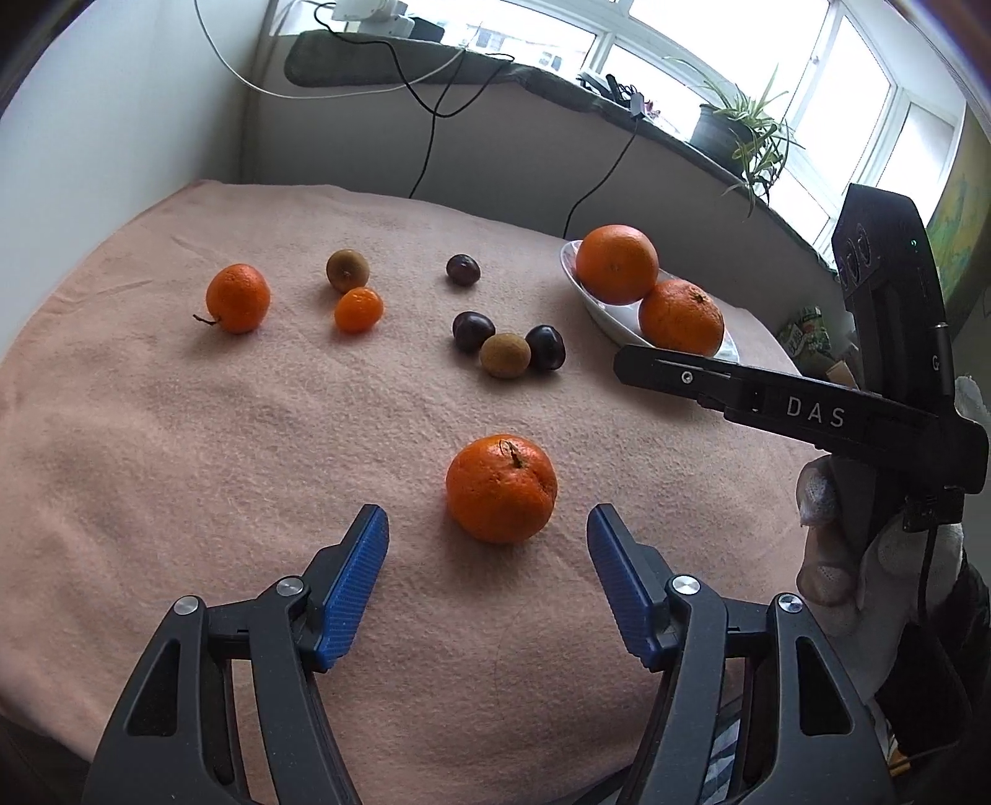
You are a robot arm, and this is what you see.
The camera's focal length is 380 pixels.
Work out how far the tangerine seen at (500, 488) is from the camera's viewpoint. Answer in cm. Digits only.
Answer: 12.3
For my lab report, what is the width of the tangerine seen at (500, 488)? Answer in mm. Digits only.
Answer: 40
